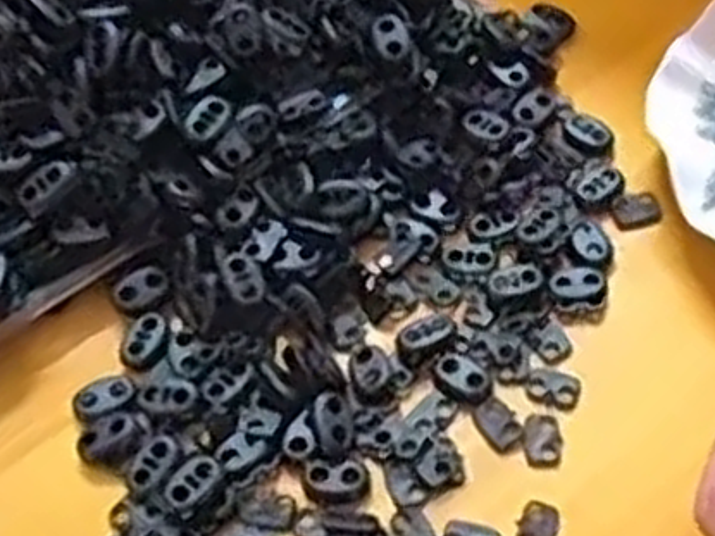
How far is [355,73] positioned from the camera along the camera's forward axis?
1.517ft

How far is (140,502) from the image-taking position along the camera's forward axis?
1.291 ft

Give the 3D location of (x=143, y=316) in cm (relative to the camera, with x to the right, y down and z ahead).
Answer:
(-7.5, 1.7, 43.6)

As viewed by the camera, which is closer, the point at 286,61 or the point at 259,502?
the point at 259,502

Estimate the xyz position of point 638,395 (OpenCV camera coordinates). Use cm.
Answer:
(9.6, 4.4, 40.6)

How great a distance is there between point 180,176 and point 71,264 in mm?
48

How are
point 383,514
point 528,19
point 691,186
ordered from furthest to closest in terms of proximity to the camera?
point 528,19 > point 691,186 > point 383,514

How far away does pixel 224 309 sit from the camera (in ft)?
1.389

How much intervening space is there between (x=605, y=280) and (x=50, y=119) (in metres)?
0.204

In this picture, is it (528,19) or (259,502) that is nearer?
(259,502)

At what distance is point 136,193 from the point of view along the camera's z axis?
17.08 inches

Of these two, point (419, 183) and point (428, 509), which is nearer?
point (428, 509)

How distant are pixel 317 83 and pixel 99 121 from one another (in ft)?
0.268

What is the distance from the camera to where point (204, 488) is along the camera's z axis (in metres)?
0.387

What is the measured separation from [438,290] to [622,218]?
0.251ft

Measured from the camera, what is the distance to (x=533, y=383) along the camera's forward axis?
411mm

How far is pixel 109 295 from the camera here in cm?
44.2

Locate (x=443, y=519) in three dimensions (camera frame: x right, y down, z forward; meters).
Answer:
(0.028, 0.081, 0.387)

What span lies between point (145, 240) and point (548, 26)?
0.190 metres

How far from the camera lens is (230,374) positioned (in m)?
0.416

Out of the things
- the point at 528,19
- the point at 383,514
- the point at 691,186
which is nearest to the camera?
the point at 383,514

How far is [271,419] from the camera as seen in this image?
40.6cm

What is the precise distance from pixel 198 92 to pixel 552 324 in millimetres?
153
